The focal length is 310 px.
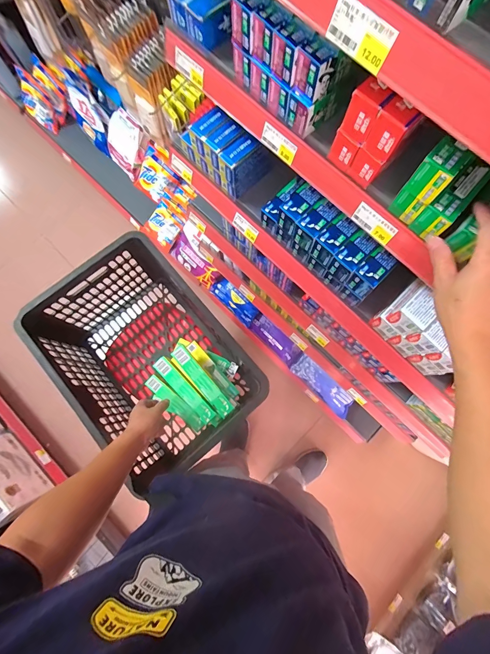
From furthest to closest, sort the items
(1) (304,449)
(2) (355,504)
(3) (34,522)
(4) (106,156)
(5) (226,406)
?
(4) (106,156) > (1) (304,449) > (2) (355,504) > (5) (226,406) > (3) (34,522)

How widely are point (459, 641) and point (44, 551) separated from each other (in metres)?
0.413

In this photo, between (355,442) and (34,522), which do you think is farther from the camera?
(355,442)

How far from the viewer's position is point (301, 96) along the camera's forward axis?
36.4cm

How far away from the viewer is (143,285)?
934 millimetres

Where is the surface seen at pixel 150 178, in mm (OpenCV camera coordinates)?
(-391, -613, 1296)

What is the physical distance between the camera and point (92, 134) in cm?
132.3

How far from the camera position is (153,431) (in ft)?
1.927

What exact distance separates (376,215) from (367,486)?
1068mm

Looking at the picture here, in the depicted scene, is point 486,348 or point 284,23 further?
point 284,23

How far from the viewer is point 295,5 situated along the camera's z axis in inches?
10.70

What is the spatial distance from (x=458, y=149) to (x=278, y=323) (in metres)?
0.694

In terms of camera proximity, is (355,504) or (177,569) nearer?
(177,569)

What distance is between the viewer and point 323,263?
1.660ft

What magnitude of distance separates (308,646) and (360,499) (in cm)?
104.4

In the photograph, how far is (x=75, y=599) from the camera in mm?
233

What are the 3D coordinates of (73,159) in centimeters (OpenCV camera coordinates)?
(-74.3, -72.9, 137.1)

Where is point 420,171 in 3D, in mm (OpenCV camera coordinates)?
(181, -160, 315)

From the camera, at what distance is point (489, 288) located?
29.5 centimetres

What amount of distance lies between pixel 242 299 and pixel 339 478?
78.2cm

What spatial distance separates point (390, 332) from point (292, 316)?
42.6cm

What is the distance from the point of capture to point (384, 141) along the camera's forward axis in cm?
32.6

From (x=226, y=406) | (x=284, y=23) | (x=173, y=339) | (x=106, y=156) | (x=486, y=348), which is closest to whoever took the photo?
(x=486, y=348)
